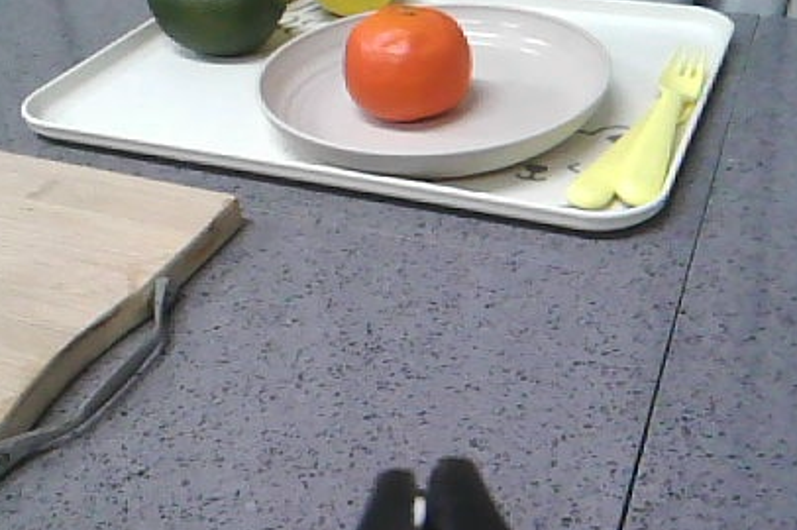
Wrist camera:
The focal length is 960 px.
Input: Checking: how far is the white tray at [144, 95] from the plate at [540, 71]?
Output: 24.9 cm.
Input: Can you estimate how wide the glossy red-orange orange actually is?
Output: 7.0 cm.
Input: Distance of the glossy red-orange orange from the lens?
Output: 50.7 cm.
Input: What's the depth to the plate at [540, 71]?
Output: 58.2 cm.
